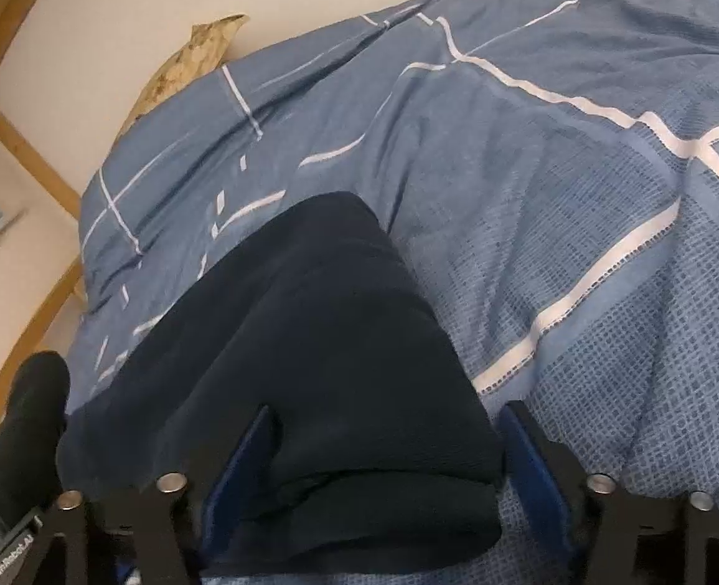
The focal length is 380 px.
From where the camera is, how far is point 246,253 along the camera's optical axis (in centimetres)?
18.4

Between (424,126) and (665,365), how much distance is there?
0.778 feet

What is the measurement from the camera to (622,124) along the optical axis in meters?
0.14

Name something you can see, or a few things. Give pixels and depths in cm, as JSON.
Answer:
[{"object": "pants", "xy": [317, 370], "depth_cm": 11.1}]

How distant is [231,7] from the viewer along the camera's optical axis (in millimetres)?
816

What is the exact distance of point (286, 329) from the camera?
0.12 meters

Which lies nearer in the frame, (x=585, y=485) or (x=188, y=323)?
(x=585, y=485)

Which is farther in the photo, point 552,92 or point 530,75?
point 530,75

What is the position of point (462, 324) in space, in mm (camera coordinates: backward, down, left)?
(-137, 12, -38)

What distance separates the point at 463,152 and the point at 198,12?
1.07m

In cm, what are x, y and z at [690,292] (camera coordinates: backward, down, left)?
(-7.0, -0.1, -8.3)

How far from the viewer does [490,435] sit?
0.09 meters

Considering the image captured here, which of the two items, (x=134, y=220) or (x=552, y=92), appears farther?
(x=134, y=220)

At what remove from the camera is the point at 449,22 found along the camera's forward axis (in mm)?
346

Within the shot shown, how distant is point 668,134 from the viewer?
0.11 m

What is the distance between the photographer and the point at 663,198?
100mm

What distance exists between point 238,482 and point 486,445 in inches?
2.43
